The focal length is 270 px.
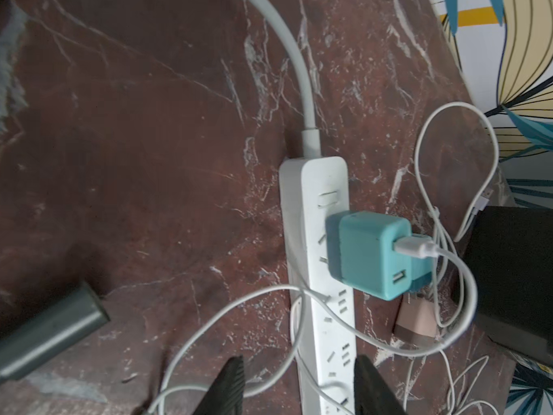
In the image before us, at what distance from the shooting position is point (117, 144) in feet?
0.434

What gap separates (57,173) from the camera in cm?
12.2

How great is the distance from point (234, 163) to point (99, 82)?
2.75 inches

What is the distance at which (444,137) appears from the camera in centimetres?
29.6

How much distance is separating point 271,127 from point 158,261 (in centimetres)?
9.9

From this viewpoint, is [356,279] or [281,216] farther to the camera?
[281,216]

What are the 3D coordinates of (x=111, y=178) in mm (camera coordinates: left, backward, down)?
(76, -132, -12)

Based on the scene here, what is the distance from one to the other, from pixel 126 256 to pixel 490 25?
398mm

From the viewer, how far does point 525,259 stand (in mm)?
295

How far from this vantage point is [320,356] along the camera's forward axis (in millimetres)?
185

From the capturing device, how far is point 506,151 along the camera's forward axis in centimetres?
42.0

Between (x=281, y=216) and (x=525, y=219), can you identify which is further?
(x=525, y=219)

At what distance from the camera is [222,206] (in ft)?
0.534

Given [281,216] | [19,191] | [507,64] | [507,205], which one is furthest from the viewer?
[507,205]

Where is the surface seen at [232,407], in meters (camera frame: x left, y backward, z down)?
(0.012, -0.078, 0.054)

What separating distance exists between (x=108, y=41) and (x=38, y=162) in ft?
0.186

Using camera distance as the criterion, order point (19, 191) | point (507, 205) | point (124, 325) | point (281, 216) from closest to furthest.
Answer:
point (19, 191) < point (124, 325) < point (281, 216) < point (507, 205)

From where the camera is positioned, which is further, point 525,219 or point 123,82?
point 525,219

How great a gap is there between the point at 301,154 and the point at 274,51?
0.205 feet

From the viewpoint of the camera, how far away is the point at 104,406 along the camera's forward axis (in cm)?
13.9

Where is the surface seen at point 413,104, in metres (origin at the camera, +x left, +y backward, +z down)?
(-0.134, -0.257, -0.094)

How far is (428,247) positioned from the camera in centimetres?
12.5

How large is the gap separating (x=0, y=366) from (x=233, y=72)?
15.4 centimetres
